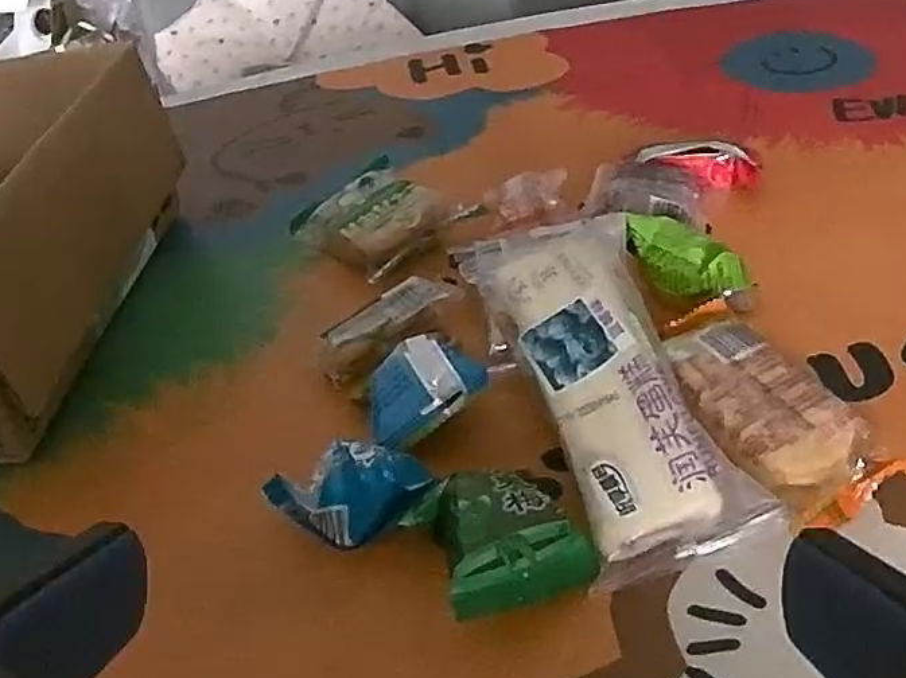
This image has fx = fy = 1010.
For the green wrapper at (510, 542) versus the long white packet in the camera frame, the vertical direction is down.
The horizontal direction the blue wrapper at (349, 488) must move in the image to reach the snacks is right.
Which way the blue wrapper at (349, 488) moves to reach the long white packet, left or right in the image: right.
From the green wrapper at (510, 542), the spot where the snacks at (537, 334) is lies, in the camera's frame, 1.2 cm to the right, 5.8 cm up and 5.3 cm forward.
